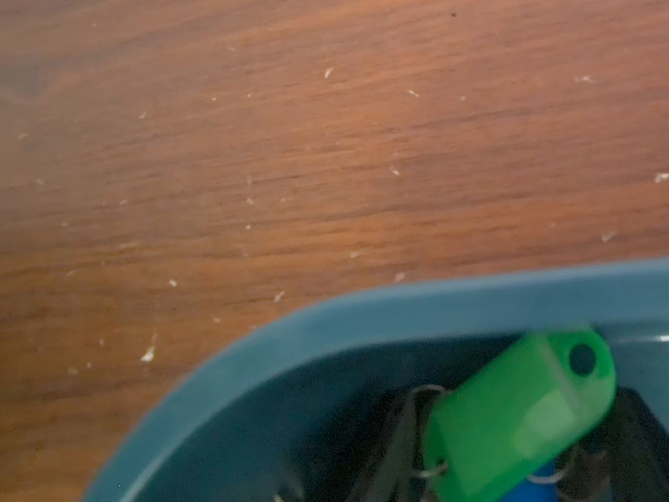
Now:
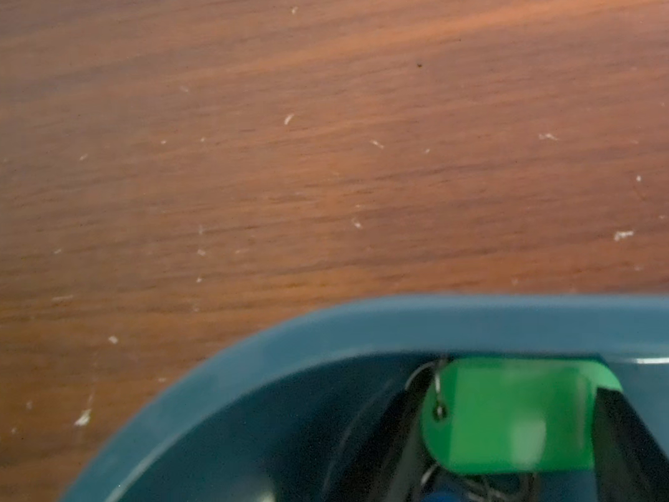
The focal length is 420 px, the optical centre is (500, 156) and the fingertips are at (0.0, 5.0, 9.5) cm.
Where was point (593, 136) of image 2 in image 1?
[632, 77]
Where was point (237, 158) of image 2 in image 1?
[281, 112]
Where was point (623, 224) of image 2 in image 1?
[665, 166]
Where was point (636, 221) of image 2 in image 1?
out of view
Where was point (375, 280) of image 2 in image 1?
[413, 226]
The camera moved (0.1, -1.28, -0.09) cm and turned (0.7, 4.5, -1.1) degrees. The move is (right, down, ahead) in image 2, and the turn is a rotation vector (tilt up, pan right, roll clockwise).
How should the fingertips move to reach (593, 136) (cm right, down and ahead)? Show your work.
Same point in image 1: (632, 77)
Lens distortion: small
Corrected for the turn = (632, 77) rotated by (-0.7, -4.5, 1.1) degrees = (598, 86)
Disparity in y = 86 − 136 = -50 px
Pixels from centre = 86 − 156 = -70 px
Depth = (focal length × move down − pixels from centre × move ahead) / disparity = (420 × (-1.28) − (-70) × (-0.09)) / (-50) = (-537.6 − 6.3) / (-50) = -543.9 / (-50) = 10.9 cm
Right of the camera = (x − centre x) × depth / focal length = (593 − 500) × 10.9 / 420 = 2.4 cm
Down from the camera = (y − centre y) × depth / focal length = (136 − 156) × 10.9 / 420 = -0.5 cm
Offset = (right, down, depth) − fingertips = (2.4, -0.5, 10.9) − (0.0, 5.0, 9.5) = (2.4, -5.5, 1.4) cm
Is that point where the fingertips would close? no
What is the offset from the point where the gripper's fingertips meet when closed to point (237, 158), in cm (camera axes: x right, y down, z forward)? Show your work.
Same point in image 1: (281, 112)
Lens distortion: small
Corrected for the turn = (281, 112) rotated by (-0.7, -4.5, 1.1) degrees = (238, 111)
Disparity in y = 111 − 158 = -47 px
Pixels from centre = 111 − 156 = -45 px
Depth = (focal length × move down − pixels from centre × move ahead) / disparity = (420 × (-1.28) − (-45) × (-0.09)) / (-47) = (-537.6 − 4.05) / (-47) = -541.65 / (-47) = 11.5 cm
Right of the camera = (x − centre x) × depth / focal length = (237 − 500) × 11.5 / 420 = -7.2 cm
Down from the camera = (y − centre y) × depth / focal length = (158 − 156) × 11.5 / 420 = 0.1 cm
Offset = (right, down, depth) − fingertips = (-7.2, 0.1, 11.5) − (0.0, 5.0, 9.5) = (-7.2, -4.9, 2.0) cm
Is that point where the fingertips would close? no
